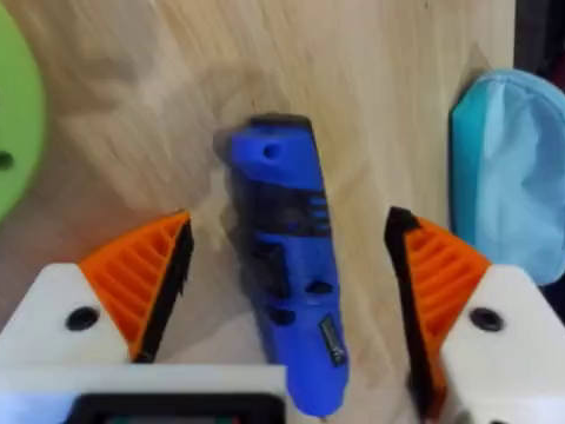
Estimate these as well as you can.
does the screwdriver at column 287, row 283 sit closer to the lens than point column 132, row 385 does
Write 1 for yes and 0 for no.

0

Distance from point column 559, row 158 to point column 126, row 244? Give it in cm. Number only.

32.8

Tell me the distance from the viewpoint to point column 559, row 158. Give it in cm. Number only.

33.4

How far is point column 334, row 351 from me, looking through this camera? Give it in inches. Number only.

9.4

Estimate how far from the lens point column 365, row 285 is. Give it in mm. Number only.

347

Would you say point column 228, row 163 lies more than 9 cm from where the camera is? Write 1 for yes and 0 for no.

1

